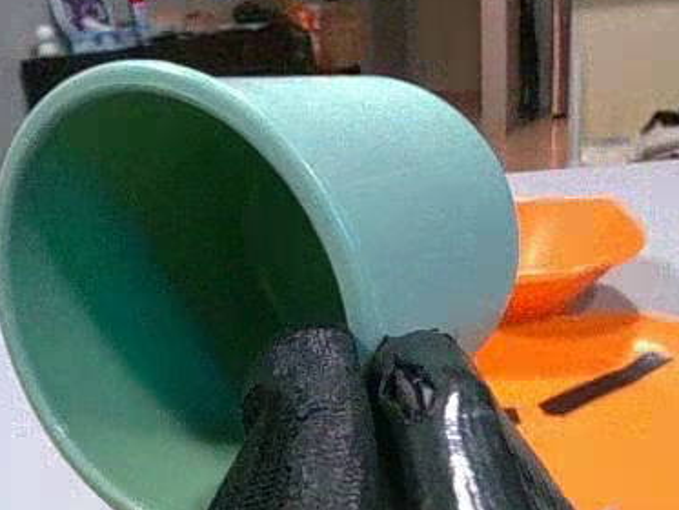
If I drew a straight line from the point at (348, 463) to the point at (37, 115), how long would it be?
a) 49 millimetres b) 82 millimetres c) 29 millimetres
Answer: b)
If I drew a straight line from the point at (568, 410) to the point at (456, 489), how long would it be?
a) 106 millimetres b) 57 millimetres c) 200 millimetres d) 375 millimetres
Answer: d)
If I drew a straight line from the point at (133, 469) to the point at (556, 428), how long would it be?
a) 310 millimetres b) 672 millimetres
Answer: a)
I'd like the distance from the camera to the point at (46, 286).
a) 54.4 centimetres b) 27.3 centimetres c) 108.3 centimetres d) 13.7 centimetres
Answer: d)
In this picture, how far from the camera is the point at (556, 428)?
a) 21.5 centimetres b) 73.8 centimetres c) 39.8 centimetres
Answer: c)
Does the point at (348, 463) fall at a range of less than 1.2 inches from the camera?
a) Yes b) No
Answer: b)
